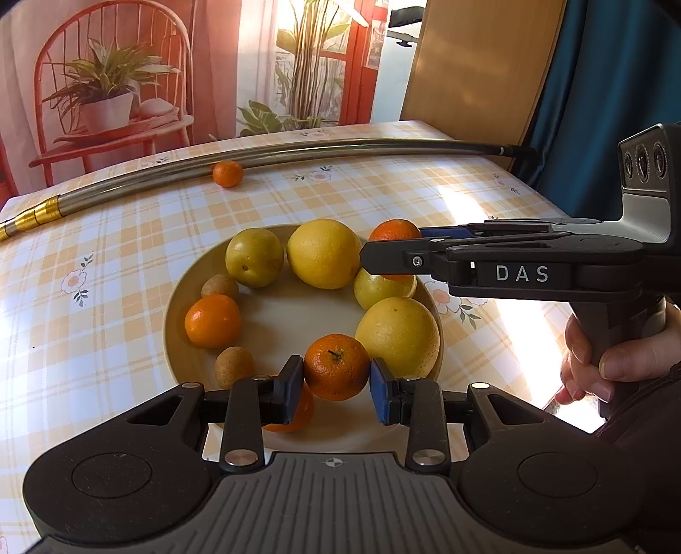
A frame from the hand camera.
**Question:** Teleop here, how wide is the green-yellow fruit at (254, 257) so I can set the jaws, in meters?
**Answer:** Looks like 0.04 meters.

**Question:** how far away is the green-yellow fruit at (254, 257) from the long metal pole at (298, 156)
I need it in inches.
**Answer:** They're about 10 inches apart.

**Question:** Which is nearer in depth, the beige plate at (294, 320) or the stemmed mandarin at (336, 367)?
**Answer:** The stemmed mandarin, I think.

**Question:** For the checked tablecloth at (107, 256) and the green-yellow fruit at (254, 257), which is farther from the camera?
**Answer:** The checked tablecloth is further away.

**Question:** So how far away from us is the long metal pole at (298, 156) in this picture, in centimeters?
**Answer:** Roughly 41 centimeters.

